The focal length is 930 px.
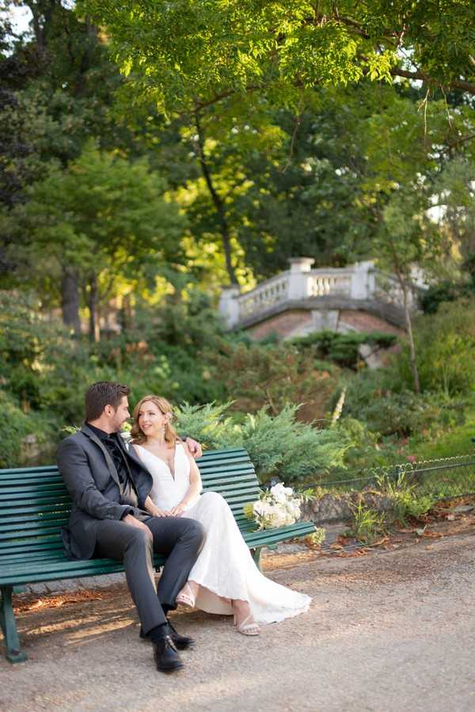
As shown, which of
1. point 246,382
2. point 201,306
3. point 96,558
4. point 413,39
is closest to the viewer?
point 96,558

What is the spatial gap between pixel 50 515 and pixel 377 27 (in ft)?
17.4

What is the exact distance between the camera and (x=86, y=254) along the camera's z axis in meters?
21.6

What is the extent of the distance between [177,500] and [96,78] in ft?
62.7

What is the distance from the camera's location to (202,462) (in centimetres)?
695

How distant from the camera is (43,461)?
1583cm

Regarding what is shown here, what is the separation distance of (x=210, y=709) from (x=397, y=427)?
34.4ft

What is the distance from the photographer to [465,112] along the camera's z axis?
11.5 metres

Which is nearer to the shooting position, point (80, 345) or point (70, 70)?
point (80, 345)

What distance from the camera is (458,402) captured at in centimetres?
1538

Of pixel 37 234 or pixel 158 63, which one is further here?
pixel 37 234

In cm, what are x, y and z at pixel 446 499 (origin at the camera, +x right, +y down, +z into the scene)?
(207, 141, 918)

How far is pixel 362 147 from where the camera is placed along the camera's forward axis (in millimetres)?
16297

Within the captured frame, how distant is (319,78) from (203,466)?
4102 mm

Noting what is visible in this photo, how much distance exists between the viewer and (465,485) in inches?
371

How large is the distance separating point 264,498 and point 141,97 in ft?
16.4

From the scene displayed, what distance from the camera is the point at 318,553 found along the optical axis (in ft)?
25.7

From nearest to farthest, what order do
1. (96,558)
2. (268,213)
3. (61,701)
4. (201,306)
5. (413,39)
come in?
(61,701)
(96,558)
(413,39)
(201,306)
(268,213)

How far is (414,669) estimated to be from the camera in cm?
493

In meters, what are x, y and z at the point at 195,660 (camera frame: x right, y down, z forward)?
(-0.24, 1.71, 5.22)

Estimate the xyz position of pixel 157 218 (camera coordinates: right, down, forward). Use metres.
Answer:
(-2.05, -3.49, 23.70)

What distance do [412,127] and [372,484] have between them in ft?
16.9

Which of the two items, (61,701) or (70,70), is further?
(70,70)
